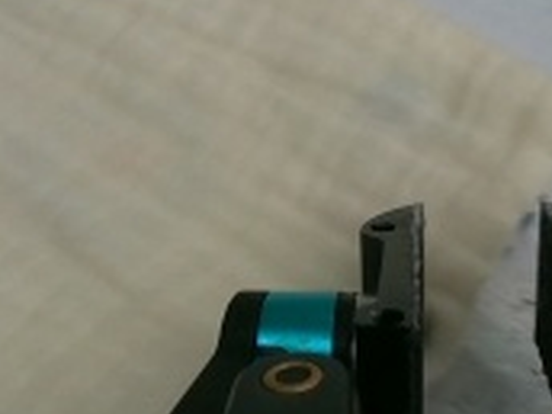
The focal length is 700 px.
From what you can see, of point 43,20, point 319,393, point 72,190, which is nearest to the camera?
point 319,393

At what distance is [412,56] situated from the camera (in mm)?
143

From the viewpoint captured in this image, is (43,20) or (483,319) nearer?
(483,319)

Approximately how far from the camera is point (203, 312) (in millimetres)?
117

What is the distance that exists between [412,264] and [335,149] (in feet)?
0.182

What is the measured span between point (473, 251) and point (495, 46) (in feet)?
0.172

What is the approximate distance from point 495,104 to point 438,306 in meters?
0.047

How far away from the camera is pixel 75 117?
13.9 cm

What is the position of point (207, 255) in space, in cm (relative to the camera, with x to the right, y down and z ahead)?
(-1.1, 0.8, 12.3)

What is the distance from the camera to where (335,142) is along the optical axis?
5.23 inches

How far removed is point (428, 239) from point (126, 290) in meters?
0.050

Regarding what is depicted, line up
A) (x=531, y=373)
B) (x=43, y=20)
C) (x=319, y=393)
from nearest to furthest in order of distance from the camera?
1. (x=319, y=393)
2. (x=531, y=373)
3. (x=43, y=20)

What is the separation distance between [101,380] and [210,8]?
80 millimetres

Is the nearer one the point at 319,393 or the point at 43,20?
the point at 319,393

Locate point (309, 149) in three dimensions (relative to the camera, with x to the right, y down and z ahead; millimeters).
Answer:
(7, -11, 133)

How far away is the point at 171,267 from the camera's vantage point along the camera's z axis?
0.400 feet

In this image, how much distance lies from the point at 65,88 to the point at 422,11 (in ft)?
0.240

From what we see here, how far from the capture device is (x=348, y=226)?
11.9 cm

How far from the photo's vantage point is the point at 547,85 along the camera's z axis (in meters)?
0.137

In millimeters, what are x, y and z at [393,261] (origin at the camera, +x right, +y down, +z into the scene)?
(14, 6, 81)

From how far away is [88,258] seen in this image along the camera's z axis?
0.124 meters

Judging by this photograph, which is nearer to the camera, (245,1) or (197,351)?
(197,351)

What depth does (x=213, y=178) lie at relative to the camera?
0.130 m
